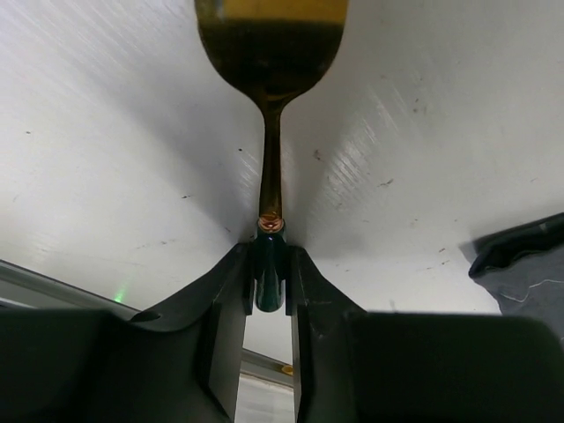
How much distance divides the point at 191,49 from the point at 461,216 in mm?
104

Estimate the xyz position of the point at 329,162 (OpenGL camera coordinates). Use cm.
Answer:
(1.4, 1.6, -10.6)

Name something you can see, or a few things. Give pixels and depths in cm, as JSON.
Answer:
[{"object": "gold-headed utensil", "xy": [270, 53], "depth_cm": 7.7}]

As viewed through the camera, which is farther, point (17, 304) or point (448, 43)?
point (17, 304)

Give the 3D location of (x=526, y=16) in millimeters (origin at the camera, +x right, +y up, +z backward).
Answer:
(50, 41, -70)

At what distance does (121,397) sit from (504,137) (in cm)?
10.7

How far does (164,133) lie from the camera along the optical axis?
99 millimetres

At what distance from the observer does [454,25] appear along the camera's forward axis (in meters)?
0.072

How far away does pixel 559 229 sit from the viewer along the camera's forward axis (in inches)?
4.76

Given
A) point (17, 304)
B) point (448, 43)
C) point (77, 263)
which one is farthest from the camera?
point (17, 304)

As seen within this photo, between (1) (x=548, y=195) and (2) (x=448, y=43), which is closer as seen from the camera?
(2) (x=448, y=43)

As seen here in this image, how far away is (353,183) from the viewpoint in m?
0.113

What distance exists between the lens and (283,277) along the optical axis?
0.346ft

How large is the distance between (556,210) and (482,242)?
27mm

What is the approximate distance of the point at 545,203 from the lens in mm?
116

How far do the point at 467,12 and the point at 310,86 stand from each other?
0.036m

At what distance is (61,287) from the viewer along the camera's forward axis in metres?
0.197

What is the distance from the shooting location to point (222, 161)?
108mm
